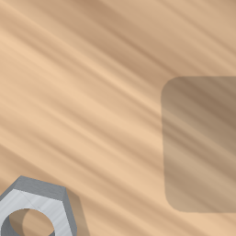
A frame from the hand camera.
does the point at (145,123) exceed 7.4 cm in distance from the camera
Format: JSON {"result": true}
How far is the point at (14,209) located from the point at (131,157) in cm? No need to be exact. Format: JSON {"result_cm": 4}
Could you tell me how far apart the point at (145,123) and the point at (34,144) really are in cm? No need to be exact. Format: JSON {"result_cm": 4}
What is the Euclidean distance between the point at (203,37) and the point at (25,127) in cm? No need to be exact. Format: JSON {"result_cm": 6}
